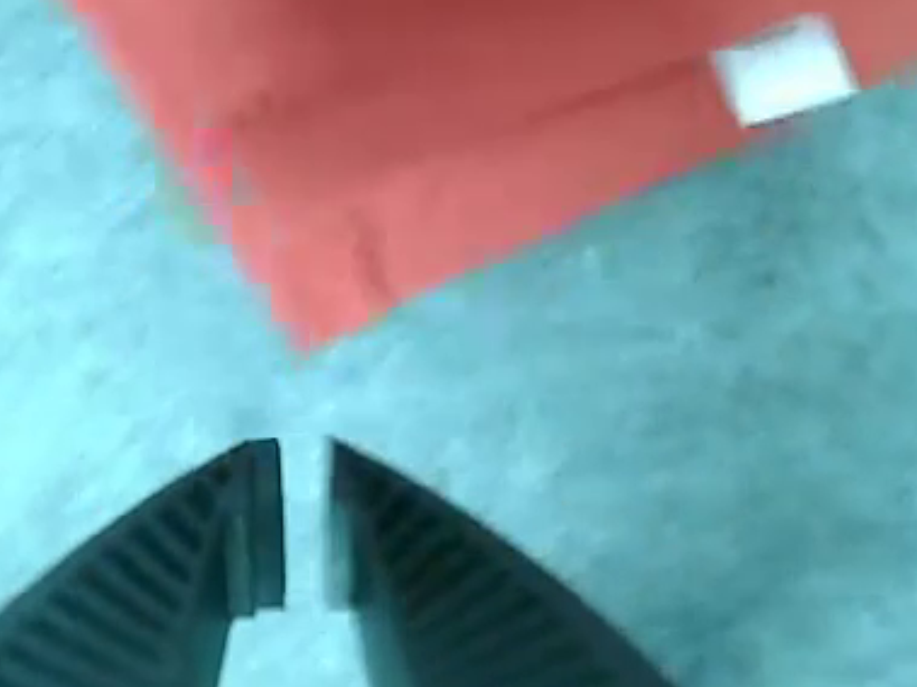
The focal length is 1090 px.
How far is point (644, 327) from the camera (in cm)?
19.4
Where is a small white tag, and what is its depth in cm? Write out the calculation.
Position in the image: (792, 71)
Edges: (727, 95), (840, 50)
Apparent size = sqrt((840 - 727)^2 + (95 - 50)^2) = 122 px
Actual size ≈ 1.9 cm
Distance from the camera = focal length * actual size / apparent size = 1090 * 1.9 / 122 = 17.0 cm
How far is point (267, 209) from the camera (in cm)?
18.7
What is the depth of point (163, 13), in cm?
17.7
